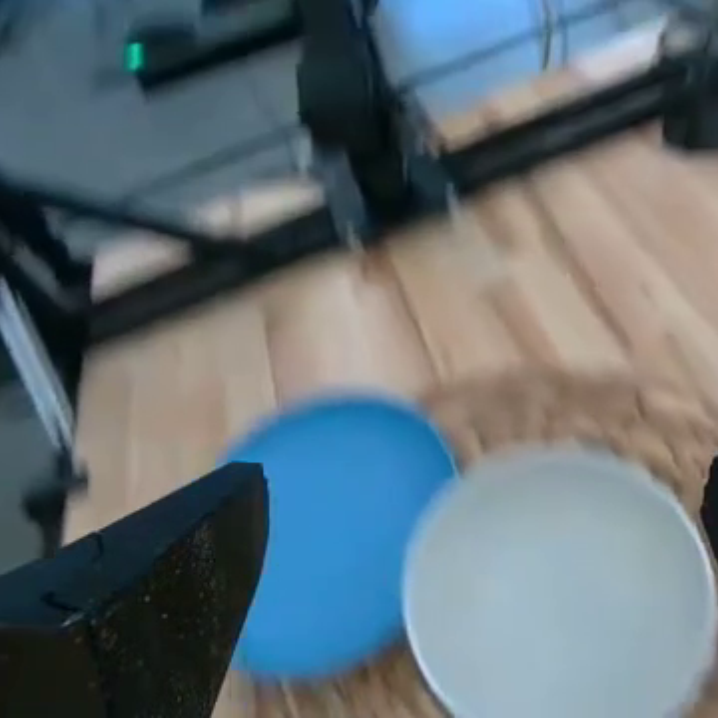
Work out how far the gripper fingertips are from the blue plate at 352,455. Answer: My estimate: 14.8 inches.
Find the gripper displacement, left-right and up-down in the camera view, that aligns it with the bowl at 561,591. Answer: Move the gripper 2.4 inches right and 7.5 inches down.
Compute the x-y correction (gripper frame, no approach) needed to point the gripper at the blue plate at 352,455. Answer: In the end effector's frame, pointing the fingers straight at the blue plate at 352,455 calls for a shift of 2.8 inches left and 6.9 inches down.
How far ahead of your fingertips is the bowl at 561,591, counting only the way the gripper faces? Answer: 7.7 inches ahead.
